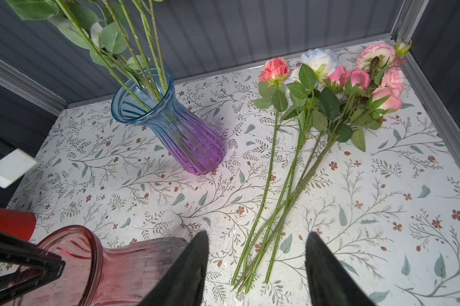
If a robot told to pick up whichever of the pink vase at x=106, y=277 or the blue-to-purple vase at x=195, y=145 is on the left grabbed the wrong one, which did it grab?
A) the pink vase
B) the blue-to-purple vase
Answer: B) the blue-to-purple vase
To crop the pink vase at x=106, y=277 out of the photo while keeping the blue-to-purple vase at x=195, y=145, which edge should you trim from: top or bottom?
A) bottom
B) top
Answer: A) bottom
Would a coin placed midway between the blue-to-purple vase at x=195, y=145 and the pink vase at x=106, y=277 be on the right of the pink vase at x=106, y=277 in the photo?
A) yes
B) no
Answer: A) yes
Reading the image line by line, starting at the top like a page of text, which of the pink vase at x=106, y=277 or the blue-to-purple vase at x=195, y=145 comes earlier?
A) the blue-to-purple vase
B) the pink vase
Answer: A) the blue-to-purple vase
